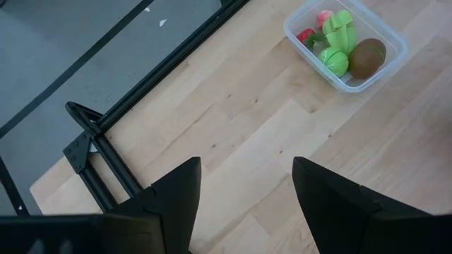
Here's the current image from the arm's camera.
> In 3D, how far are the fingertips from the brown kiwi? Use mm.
341
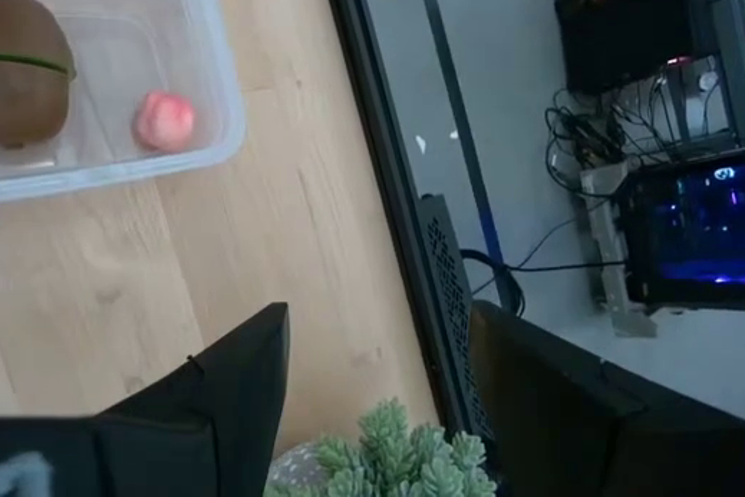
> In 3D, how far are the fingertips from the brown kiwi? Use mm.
187
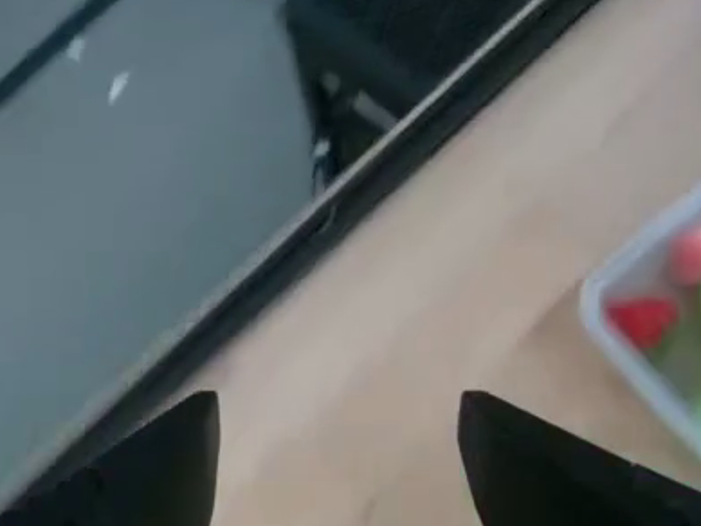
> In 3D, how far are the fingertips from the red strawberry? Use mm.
249
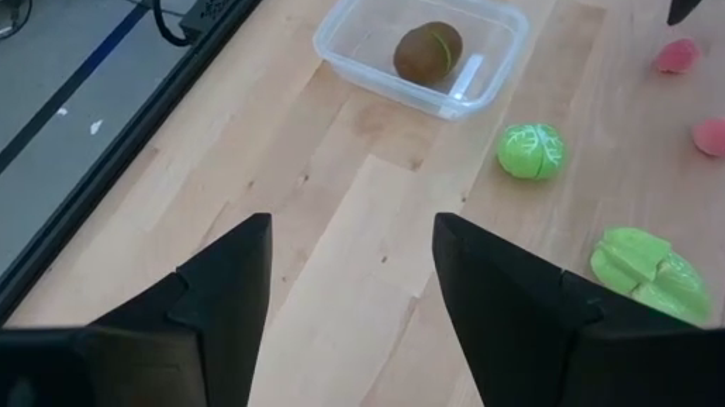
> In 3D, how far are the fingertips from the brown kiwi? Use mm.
327
